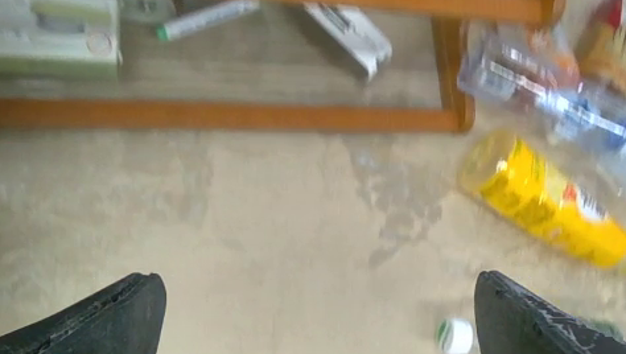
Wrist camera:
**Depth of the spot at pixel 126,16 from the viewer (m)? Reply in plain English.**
The distance from the camera to the spot at pixel 126,16 is 0.460 meters.

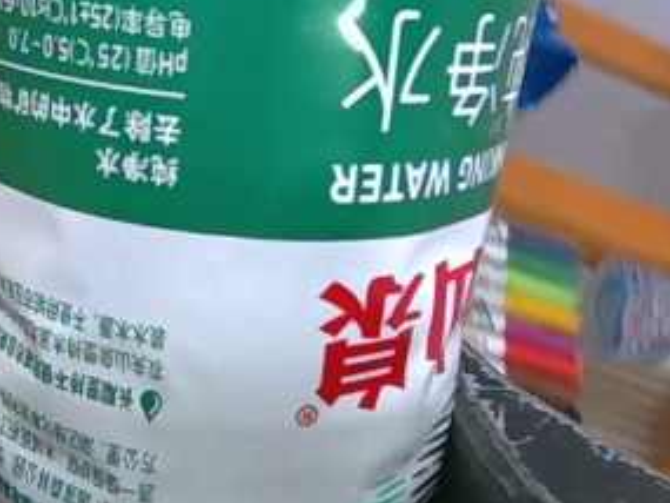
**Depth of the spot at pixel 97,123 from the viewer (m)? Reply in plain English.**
The distance from the camera to the spot at pixel 97,123 is 0.078 meters.

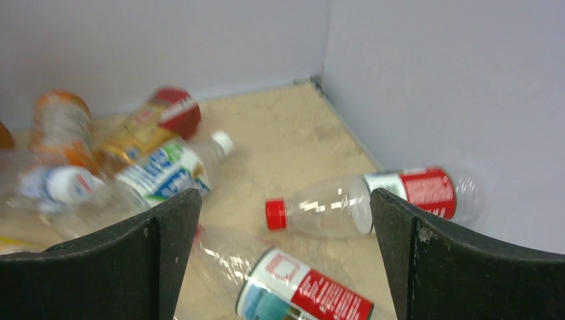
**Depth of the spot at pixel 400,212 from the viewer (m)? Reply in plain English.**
The distance from the camera to the spot at pixel 400,212 is 0.111 meters.

